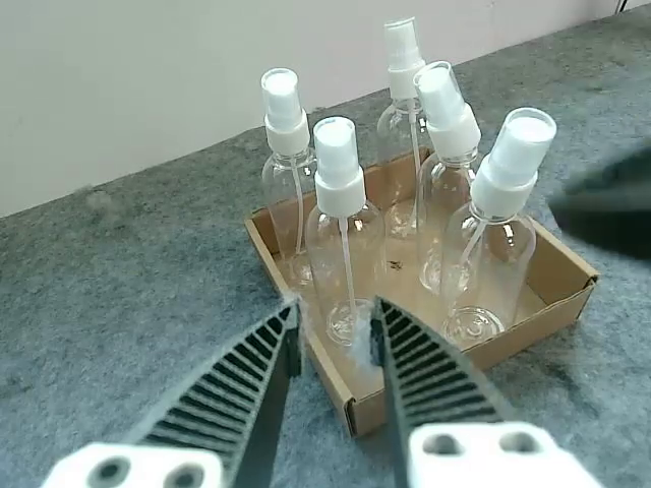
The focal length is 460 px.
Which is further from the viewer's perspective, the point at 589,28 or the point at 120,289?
the point at 589,28

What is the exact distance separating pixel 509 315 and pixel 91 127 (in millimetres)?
363

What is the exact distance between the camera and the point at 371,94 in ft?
1.615

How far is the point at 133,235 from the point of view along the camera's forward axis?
37.3 centimetres

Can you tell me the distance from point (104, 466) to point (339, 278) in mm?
173

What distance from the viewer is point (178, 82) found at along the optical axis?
0.405 m

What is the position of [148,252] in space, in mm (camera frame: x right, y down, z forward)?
(-136, 7, 356)

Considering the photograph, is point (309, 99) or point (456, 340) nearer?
point (456, 340)

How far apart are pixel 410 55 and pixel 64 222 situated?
0.316m

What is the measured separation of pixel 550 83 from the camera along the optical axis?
469 mm

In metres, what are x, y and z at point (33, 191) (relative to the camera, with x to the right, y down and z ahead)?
(-0.259, -0.046, 0.409)

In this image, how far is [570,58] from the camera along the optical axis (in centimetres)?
50.3

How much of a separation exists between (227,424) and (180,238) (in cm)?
29.6

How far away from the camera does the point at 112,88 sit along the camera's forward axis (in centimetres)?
38.6

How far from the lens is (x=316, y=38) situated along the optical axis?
0.433m

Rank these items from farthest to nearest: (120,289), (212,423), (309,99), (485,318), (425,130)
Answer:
(309,99) > (120,289) > (425,130) > (485,318) > (212,423)

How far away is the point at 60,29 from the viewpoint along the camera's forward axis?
13.62 inches

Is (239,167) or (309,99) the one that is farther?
(309,99)

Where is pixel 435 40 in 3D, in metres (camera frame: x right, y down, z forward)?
(0.118, -0.216, 0.489)

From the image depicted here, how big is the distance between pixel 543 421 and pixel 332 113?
344 mm

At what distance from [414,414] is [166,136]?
1.325 ft

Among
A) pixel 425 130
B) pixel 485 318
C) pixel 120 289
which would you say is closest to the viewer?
pixel 485 318

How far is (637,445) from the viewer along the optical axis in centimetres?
21.7
